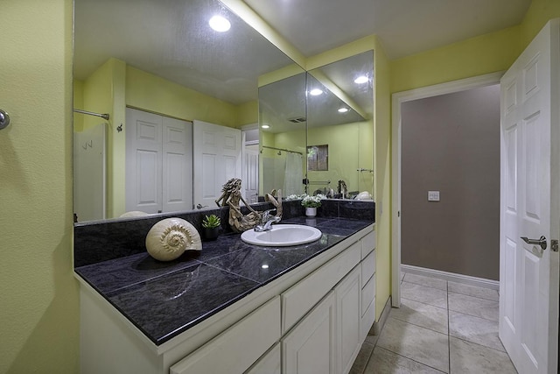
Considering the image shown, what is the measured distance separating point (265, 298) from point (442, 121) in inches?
120

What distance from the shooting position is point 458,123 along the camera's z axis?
8.85 feet

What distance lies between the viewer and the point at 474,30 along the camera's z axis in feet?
5.82

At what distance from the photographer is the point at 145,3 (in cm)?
107

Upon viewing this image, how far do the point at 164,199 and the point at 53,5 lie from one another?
814 millimetres

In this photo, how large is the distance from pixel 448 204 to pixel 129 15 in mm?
3304

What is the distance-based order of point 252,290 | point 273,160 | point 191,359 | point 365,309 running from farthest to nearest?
point 273,160 → point 365,309 → point 252,290 → point 191,359

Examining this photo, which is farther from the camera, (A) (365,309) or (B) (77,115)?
(A) (365,309)

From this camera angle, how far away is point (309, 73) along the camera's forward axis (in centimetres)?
219

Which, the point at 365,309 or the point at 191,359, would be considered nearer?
the point at 191,359

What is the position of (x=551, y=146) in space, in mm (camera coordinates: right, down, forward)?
(1326, -196, 1145)

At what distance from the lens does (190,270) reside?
0.85m

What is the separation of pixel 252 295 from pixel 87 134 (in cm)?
90

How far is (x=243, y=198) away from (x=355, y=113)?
1.30 metres

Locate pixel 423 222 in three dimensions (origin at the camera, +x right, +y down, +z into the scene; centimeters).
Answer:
(178, 44, 292)

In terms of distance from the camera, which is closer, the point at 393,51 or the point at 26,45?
the point at 26,45

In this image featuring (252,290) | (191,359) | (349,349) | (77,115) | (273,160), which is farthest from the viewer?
(273,160)

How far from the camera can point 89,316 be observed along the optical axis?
2.66 ft

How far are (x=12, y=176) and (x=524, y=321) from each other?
8.42ft

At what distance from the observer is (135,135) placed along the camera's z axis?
1.07 meters

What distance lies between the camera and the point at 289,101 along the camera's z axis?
2.11m

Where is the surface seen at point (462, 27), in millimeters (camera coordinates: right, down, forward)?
(1358, -1186, 1746)

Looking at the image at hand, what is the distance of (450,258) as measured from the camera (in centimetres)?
277
